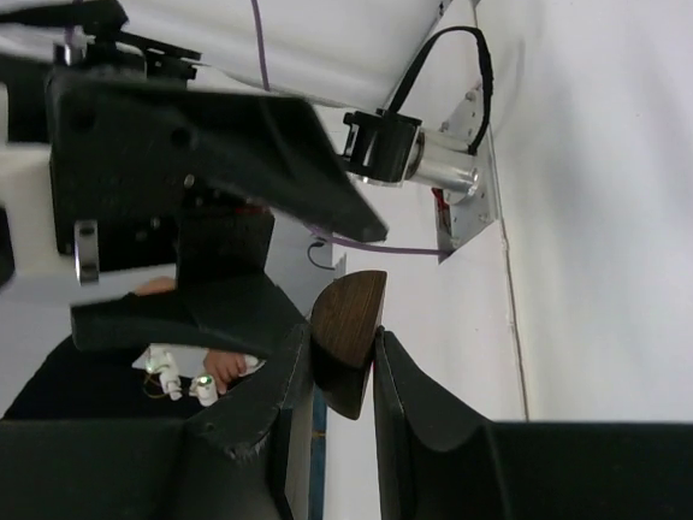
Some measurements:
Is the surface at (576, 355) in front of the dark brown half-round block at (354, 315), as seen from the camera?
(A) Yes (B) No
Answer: B
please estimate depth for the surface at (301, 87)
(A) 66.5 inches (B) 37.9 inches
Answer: B
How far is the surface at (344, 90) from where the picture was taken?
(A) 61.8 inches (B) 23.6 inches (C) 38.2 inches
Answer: C
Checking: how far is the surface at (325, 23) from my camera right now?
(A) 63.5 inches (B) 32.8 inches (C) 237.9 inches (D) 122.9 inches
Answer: B
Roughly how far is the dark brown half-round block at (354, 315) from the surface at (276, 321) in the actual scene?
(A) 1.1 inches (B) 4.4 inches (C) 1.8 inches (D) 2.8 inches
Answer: B
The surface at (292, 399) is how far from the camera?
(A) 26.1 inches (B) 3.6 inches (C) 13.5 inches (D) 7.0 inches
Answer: B
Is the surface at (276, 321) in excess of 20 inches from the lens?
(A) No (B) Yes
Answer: A
